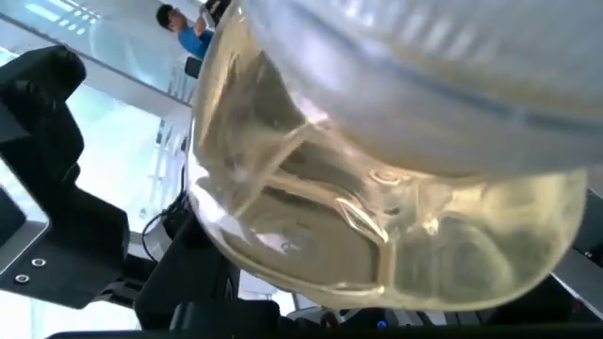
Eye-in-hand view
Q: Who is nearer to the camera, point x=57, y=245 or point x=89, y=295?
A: point x=57, y=245
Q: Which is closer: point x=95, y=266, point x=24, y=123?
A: point x=24, y=123
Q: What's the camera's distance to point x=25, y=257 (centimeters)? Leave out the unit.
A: 21.7
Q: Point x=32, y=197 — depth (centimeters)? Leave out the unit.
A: 19.2
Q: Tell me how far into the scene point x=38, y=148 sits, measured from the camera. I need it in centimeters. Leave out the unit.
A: 19.1
